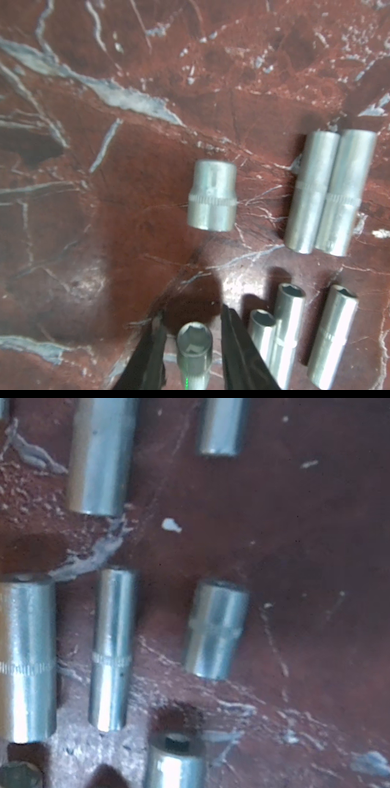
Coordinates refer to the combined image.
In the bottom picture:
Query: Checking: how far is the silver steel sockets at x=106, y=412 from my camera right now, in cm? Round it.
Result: 13 cm
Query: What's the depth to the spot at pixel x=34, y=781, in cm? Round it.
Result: 15 cm
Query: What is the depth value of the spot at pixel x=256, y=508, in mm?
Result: 155 mm
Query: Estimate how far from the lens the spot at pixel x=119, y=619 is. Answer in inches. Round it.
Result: 6 in
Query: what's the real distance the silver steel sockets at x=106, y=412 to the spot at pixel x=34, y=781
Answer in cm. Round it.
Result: 11 cm
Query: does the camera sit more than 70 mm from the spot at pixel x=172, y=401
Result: yes
